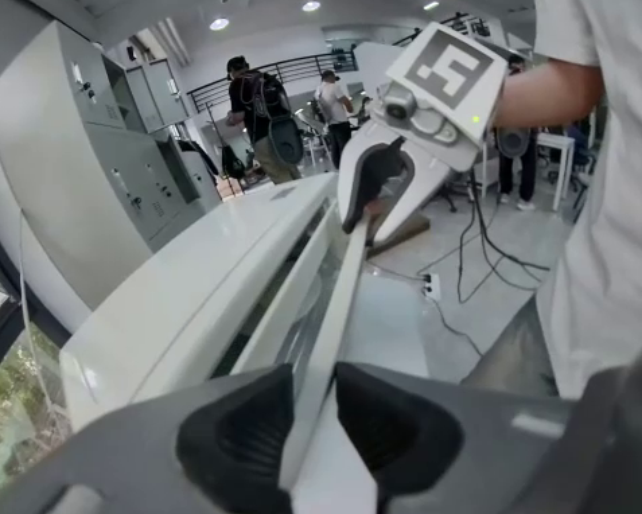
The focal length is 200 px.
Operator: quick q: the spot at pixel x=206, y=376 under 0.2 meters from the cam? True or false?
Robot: true
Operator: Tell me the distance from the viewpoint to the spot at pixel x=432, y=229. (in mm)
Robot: 1774 millimeters
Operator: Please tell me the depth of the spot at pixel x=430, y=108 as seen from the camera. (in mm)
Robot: 129 millimeters
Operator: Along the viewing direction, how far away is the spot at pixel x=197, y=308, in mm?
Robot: 115 millimeters
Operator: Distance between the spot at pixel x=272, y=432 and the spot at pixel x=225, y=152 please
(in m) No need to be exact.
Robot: 3.11 meters
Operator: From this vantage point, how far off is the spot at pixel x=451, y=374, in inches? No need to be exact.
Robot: 32 inches
